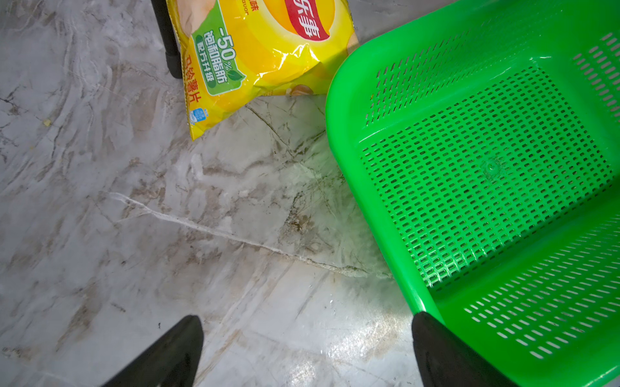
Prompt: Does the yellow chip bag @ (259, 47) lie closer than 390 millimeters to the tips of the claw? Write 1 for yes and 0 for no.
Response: 1

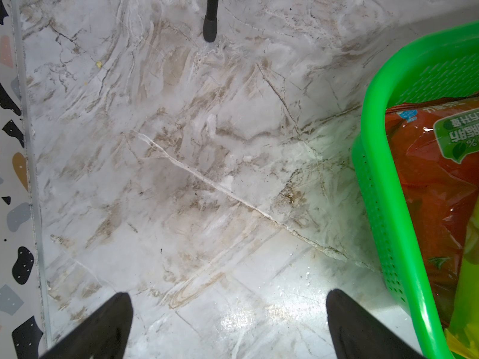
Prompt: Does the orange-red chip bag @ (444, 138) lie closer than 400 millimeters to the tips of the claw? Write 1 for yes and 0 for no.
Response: 1

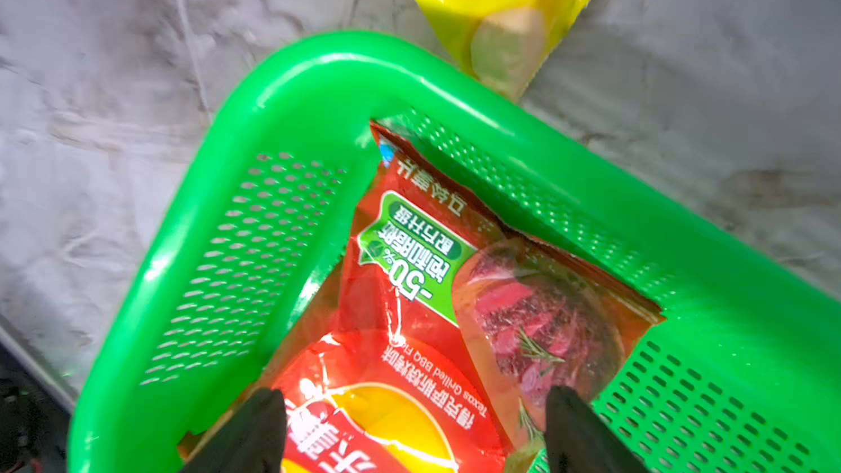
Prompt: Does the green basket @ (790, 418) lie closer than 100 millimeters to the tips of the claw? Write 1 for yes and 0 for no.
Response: 0

